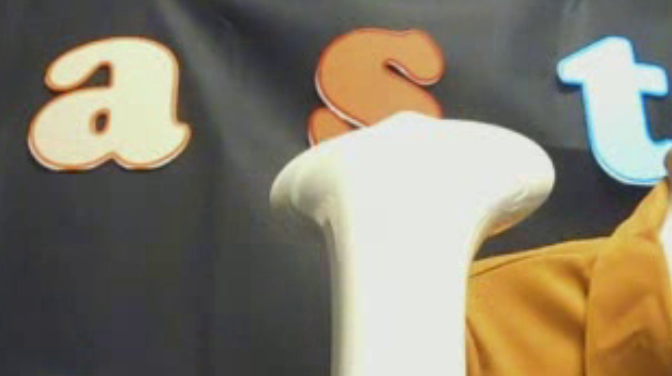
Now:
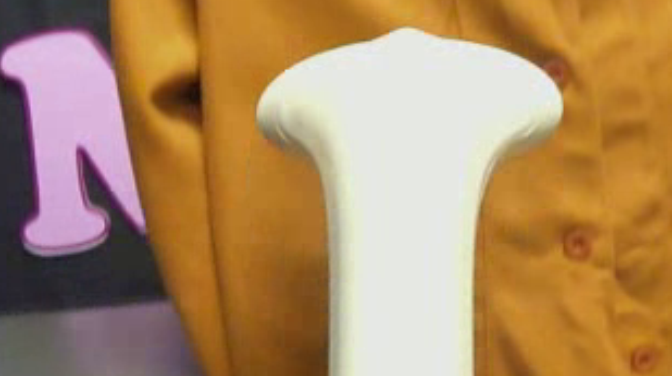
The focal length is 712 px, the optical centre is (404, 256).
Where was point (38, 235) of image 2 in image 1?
out of view
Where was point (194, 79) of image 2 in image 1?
out of view
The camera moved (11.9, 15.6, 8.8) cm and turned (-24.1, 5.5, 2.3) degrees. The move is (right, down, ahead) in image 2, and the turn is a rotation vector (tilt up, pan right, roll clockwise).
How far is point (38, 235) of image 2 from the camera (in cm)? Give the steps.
In image 1: out of view, so can't triangulate
Estimated depth ≈ 80.7 cm
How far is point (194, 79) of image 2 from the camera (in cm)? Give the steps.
In image 1: out of view, so can't triangulate
Estimated depth ≈ 32.6 cm
